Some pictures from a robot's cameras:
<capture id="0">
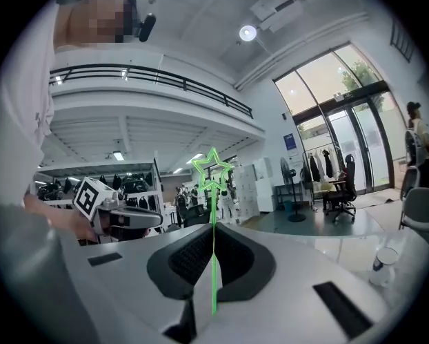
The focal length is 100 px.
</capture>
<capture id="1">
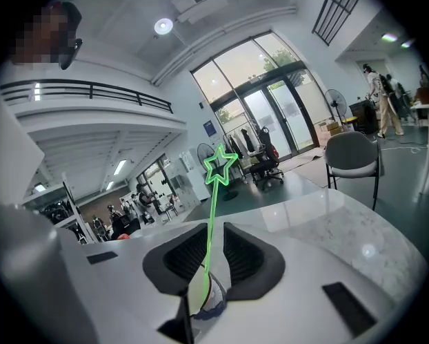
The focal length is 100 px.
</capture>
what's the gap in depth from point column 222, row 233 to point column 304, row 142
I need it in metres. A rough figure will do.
roughly 2.3 m
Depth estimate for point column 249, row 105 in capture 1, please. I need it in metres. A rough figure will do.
roughly 2.9 m
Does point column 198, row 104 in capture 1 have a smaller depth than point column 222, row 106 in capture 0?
no
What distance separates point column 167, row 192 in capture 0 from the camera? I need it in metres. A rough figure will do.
roughly 4.8 m
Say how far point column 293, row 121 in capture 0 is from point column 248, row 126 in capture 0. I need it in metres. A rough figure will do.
roughly 1.5 m
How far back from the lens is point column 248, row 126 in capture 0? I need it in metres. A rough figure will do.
roughly 2.8 m
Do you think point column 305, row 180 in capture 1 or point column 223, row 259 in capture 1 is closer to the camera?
point column 223, row 259 in capture 1
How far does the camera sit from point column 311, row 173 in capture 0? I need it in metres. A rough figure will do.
roughly 2.3 m
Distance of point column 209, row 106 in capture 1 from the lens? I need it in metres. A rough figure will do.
roughly 3.1 m
